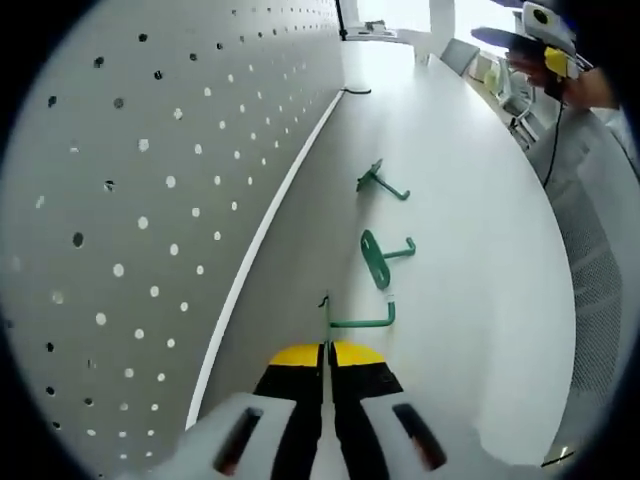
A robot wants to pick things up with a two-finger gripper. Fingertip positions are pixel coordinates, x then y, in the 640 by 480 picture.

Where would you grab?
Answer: [[348, 175], [389, 180]]

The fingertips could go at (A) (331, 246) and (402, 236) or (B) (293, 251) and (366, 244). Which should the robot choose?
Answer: A

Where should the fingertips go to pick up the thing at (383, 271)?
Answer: [[348, 256], [392, 244]]

